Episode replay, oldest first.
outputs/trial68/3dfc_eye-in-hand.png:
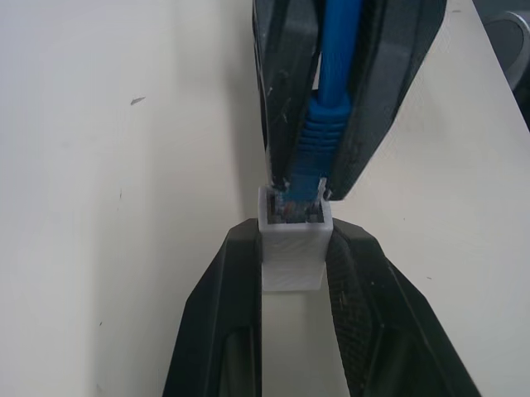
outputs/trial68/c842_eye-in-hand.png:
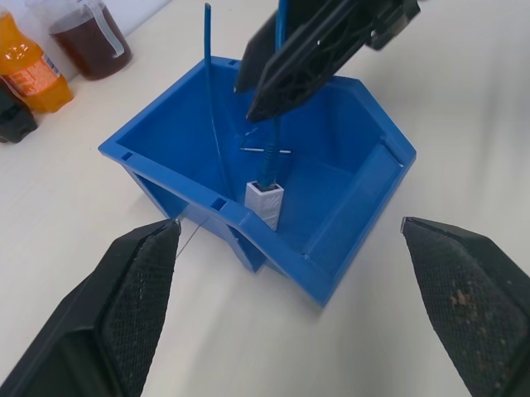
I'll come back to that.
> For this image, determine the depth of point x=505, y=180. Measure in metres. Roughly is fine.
~0.23 m
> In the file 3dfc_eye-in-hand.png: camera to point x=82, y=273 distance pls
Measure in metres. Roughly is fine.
~0.12 m
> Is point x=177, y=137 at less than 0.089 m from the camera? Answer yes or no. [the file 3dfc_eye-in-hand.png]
no
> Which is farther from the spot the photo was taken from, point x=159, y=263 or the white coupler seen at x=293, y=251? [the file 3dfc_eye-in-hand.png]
point x=159, y=263
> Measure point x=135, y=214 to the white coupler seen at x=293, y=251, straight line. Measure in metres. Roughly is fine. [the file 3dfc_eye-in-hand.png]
~0.07 m
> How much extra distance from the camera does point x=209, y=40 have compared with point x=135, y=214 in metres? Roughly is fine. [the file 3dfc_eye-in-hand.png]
~0.04 m
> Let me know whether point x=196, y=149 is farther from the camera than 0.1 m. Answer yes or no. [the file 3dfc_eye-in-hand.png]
yes
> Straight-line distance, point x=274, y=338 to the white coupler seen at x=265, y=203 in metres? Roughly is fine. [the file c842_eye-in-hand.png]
~0.08 m
